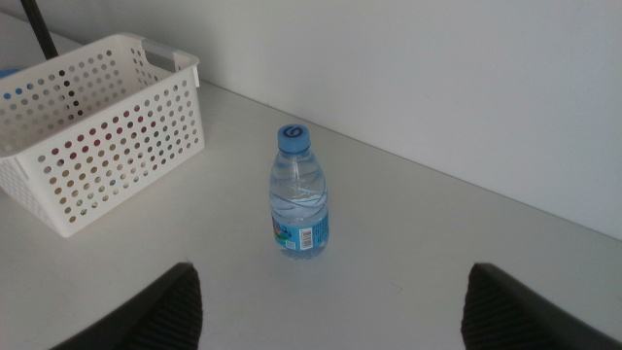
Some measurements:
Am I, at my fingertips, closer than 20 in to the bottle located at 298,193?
Yep.
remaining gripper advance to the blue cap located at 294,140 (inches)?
11.8
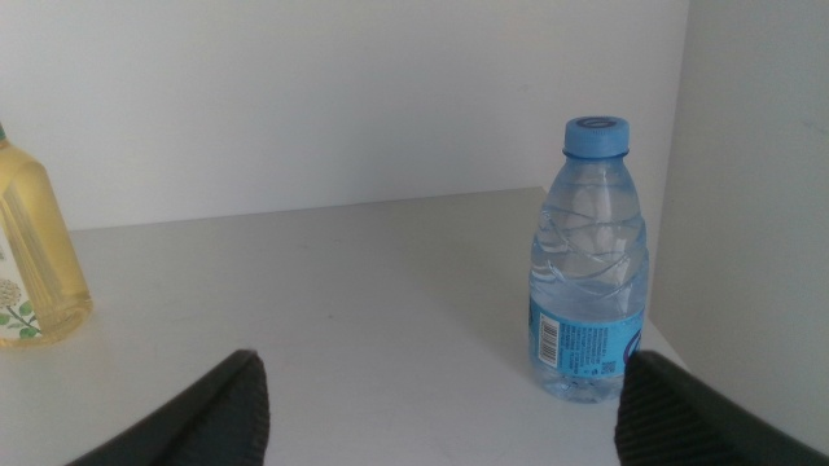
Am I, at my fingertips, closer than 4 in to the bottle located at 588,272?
Nope.
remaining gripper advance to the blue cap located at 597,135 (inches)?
7.7
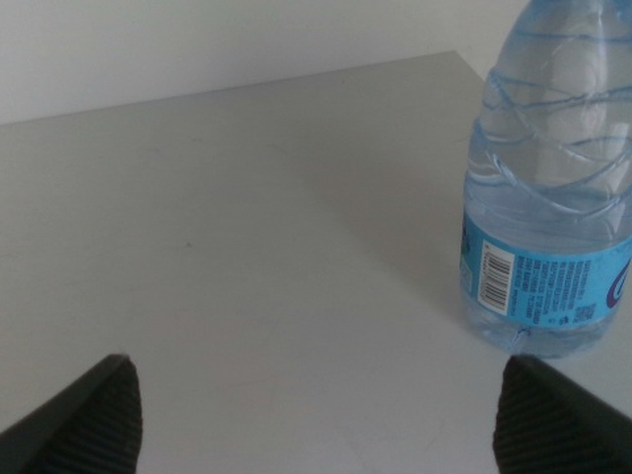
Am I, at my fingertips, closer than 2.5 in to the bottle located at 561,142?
Nope.
